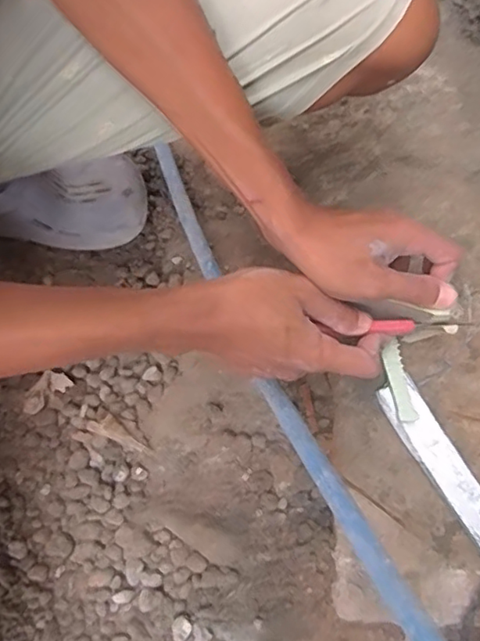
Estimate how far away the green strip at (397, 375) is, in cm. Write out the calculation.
Endpoints: (387, 341), (409, 423)
Real size ~ 7.1 cm
Size in the image = sqrt((409 - 387)**2 + (423 - 341)**2) = 85 px
Focal length ~ 580 px
Distance from the camera = focal length * real size / size in the image = 580 * 7.1 / 85 = 48.4 cm
